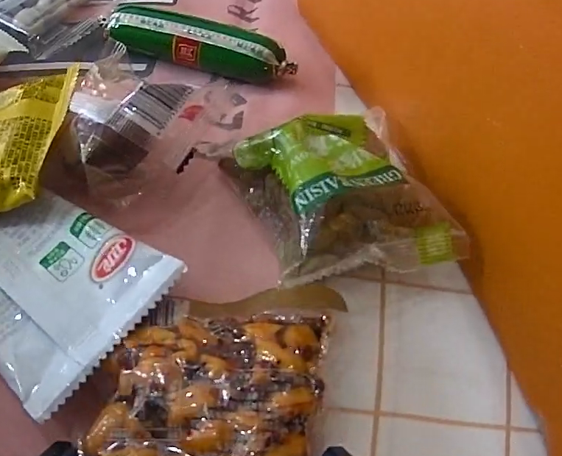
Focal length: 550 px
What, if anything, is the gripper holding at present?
Nothing
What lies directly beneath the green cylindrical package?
A pink sheet
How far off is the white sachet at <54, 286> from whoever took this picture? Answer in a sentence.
The white sachet at <54, 286> appears at a camera distance of 15.6 cm.
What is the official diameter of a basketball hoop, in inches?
18 inches
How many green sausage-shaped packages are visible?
One
